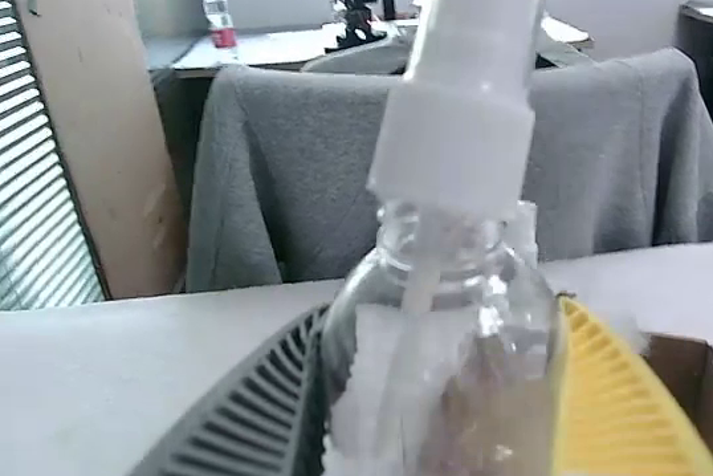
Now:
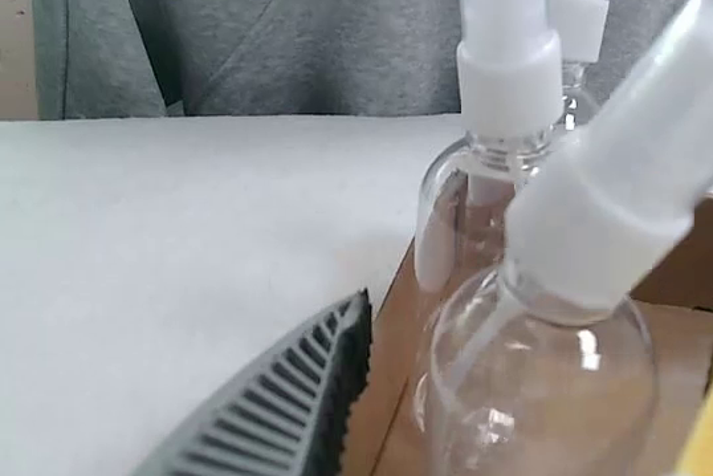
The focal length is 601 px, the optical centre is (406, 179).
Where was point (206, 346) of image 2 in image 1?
hidden
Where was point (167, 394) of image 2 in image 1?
hidden
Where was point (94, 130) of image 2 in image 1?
[245, 297]
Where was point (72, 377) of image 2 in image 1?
hidden
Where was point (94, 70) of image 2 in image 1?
[239, 257]
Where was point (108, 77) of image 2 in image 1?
[247, 260]
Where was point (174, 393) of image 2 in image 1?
hidden
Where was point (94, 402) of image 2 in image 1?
hidden
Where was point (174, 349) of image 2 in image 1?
hidden
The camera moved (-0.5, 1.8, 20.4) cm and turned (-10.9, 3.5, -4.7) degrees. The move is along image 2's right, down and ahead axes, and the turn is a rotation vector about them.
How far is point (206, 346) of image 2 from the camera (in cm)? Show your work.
Match in image 1: hidden, so can't triangulate
Depth ~ 24.6 cm
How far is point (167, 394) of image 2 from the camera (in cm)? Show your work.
Match in image 1: hidden, so can't triangulate
Depth ~ 22.9 cm
